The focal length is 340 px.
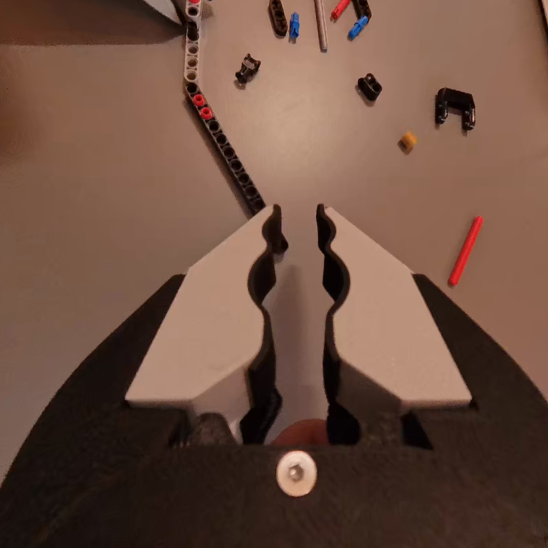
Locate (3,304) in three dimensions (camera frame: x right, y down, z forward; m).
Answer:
(-0.119, 0.012, 0.162)

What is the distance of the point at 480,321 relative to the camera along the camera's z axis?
19.4 centimetres

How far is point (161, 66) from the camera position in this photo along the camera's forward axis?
0.592 ft

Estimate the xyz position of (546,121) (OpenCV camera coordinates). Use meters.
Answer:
(0.195, -0.110, 0.215)

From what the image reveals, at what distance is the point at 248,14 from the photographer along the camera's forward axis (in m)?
0.190

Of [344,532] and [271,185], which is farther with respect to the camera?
[271,185]

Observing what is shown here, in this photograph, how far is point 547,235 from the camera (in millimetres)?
207

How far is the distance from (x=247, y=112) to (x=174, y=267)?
0.096 meters

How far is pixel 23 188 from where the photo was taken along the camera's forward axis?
0.546ft

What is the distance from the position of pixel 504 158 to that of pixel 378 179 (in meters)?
0.095

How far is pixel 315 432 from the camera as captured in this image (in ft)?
0.562

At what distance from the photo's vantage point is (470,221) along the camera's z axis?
20.0 centimetres

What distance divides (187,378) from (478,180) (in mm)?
216

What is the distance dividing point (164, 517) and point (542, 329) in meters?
0.235

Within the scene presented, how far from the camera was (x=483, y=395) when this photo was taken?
0.209 ft

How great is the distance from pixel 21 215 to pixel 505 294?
26.5 centimetres

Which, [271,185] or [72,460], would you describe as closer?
[72,460]

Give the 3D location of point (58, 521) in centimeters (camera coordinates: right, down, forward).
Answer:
(-2.8, 3.2, 5.1)

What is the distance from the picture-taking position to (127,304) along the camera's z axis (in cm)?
16.9

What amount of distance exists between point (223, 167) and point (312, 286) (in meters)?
0.081
